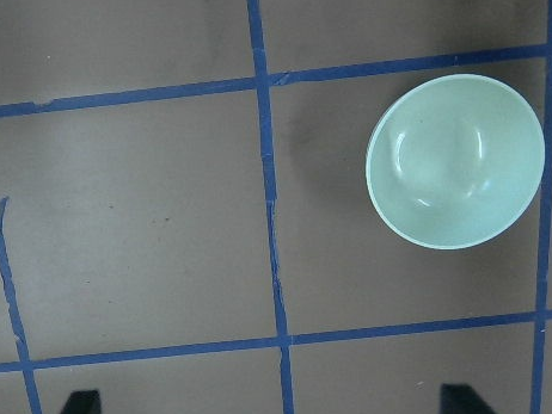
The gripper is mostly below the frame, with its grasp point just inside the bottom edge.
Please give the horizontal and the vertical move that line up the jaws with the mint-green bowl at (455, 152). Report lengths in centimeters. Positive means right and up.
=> +18.0, +6.3
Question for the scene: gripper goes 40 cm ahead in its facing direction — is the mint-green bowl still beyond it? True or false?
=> false
